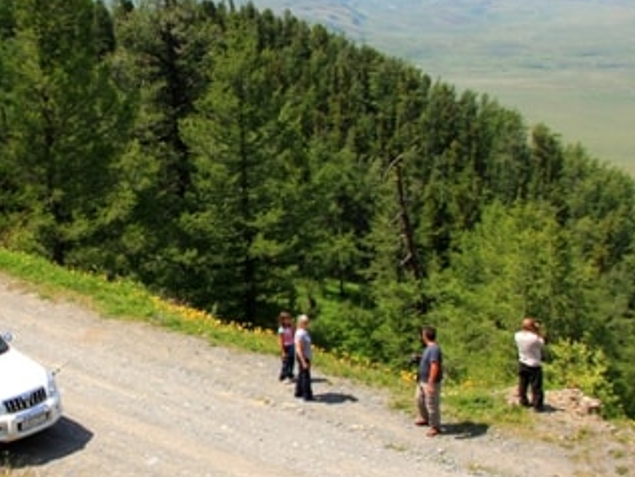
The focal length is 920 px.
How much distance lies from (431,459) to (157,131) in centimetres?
2855

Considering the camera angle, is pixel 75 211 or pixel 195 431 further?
pixel 75 211

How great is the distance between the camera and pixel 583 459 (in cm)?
1618

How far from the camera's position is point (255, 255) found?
37034mm

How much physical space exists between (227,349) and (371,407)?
3691 millimetres

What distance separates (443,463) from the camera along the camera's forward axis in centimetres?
1558

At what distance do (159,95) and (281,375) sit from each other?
2529cm

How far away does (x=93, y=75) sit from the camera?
34.3m

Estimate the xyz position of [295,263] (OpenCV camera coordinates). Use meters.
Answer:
(-1.05, 1.08, 40.53)

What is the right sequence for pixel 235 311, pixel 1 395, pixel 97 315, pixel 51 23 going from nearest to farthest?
pixel 1 395 < pixel 97 315 < pixel 51 23 < pixel 235 311

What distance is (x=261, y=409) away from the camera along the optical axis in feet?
56.1

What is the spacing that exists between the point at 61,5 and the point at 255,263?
43.5ft

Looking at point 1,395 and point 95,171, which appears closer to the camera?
point 1,395

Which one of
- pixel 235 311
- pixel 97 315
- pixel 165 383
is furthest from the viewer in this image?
pixel 235 311

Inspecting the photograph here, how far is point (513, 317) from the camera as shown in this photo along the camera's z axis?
41.3m

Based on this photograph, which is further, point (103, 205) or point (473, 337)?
point (473, 337)

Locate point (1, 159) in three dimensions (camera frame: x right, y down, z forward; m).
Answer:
(-11.58, -2.90, 32.40)

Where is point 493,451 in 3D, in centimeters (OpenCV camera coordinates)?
(283, 353, 1620)

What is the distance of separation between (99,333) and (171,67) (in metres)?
22.9

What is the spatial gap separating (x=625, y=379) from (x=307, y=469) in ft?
160

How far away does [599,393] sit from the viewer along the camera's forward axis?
30773 millimetres

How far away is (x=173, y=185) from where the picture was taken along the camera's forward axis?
1629 inches

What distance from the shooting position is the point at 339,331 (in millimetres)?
49385
